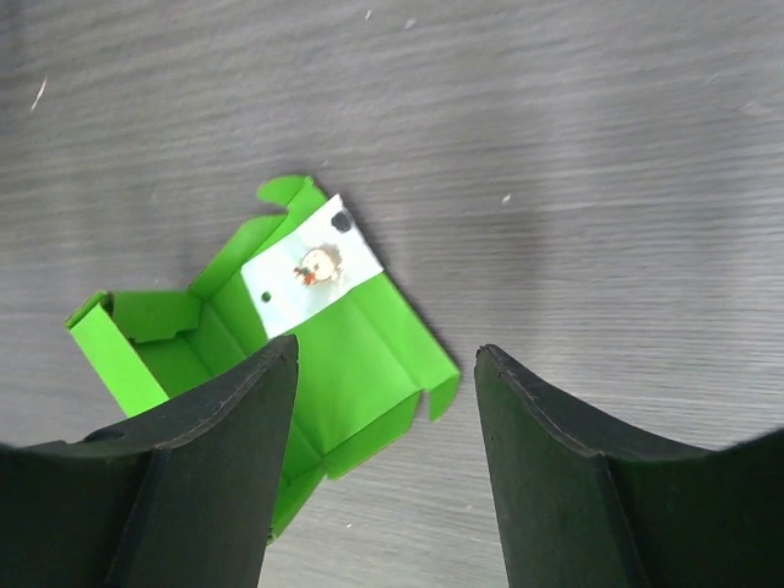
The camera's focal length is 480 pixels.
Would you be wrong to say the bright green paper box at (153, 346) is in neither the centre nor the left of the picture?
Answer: yes
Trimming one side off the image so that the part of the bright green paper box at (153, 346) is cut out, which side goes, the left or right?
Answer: left
